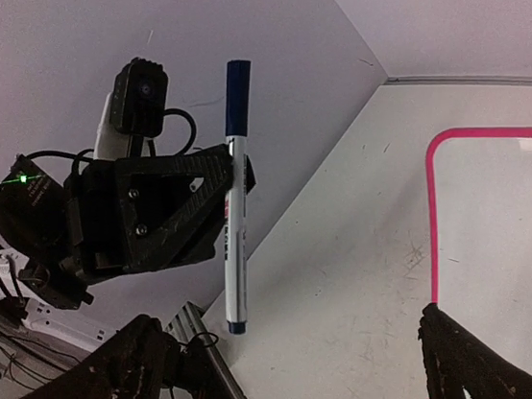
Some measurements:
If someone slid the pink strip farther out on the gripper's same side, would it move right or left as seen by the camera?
right

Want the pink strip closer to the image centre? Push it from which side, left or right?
right

